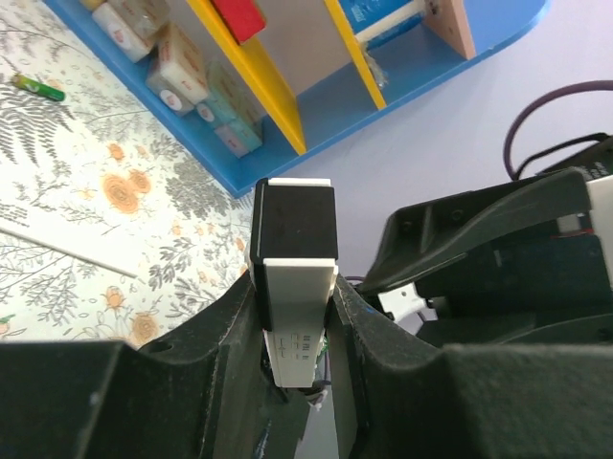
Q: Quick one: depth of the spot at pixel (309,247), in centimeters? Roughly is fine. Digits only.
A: 10
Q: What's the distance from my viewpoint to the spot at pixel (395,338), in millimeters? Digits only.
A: 81
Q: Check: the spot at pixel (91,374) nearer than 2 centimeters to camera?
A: No.
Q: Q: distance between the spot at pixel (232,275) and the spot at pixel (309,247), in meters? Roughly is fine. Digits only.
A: 0.42
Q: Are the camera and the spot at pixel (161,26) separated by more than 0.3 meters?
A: Yes.
